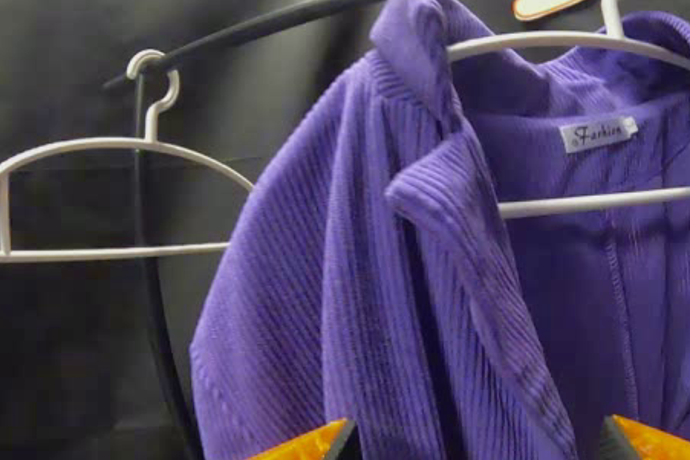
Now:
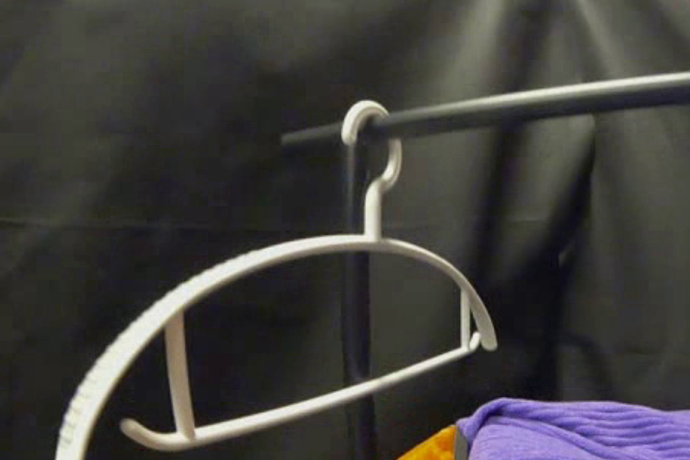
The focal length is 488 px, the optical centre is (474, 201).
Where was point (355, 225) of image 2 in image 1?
[138, 133]
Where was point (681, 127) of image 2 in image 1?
hidden
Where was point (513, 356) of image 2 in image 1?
hidden
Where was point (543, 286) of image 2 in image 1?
hidden
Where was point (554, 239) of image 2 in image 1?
hidden
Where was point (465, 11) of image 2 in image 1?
out of view
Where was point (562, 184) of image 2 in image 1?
hidden
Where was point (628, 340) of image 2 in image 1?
hidden
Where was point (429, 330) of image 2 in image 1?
hidden
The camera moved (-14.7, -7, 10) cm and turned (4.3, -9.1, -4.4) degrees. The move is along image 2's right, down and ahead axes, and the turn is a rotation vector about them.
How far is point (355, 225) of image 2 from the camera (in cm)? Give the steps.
Same point in image 1: (138, 133)
Lens distortion: too large to triangulate
Depth by eye ≈ 27.9 cm
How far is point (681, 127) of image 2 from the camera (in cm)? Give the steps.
Same point in image 1: hidden, so can't triangulate
Depth by eye ≈ 71.7 cm
